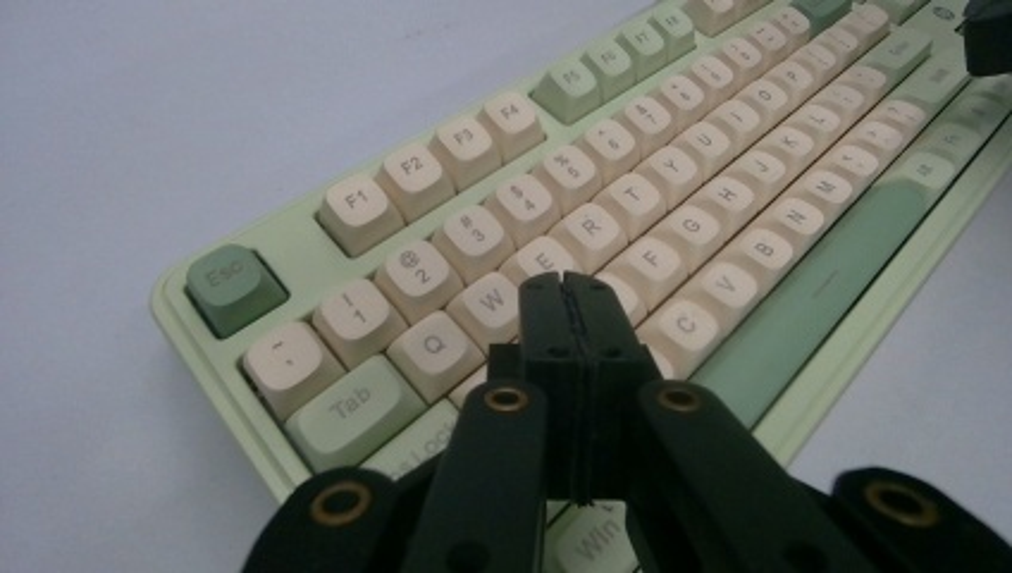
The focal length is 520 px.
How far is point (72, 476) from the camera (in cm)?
13.5
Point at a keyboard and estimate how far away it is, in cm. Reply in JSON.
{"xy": [743, 161], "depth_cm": 17.0}
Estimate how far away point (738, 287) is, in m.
0.14
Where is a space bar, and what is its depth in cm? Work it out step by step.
Position in the image: (760, 356)
Edge pixels: (791, 272), (840, 317)
Span in the image = sqrt((840 - 791)**2 + (317 - 272)**2) = 67 px
True span ~ 1.7 cm
Depth = focal length * true span / span in the image = 520 * 1.7 / 67 = 13.2 cm
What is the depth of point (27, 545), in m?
0.13
